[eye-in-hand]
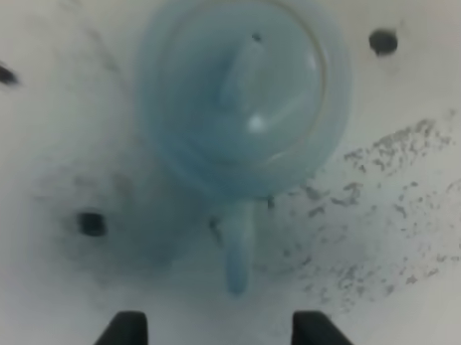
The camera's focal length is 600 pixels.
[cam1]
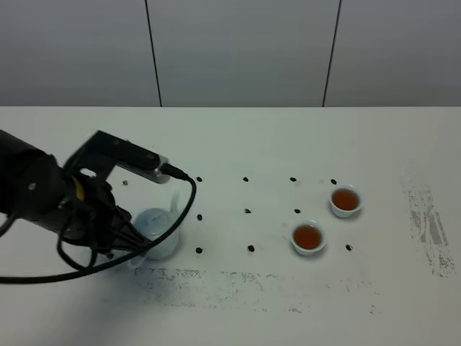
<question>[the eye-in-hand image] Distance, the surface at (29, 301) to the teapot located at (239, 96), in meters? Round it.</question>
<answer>0.12 m</answer>
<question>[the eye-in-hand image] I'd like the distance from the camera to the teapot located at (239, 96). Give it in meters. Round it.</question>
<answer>0.24 m</answer>
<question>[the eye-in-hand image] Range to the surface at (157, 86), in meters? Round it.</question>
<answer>0.24 m</answer>
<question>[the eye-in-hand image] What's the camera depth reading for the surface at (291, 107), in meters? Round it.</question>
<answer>0.25 m</answer>
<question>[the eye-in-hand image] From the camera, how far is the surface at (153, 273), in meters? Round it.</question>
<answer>0.25 m</answer>
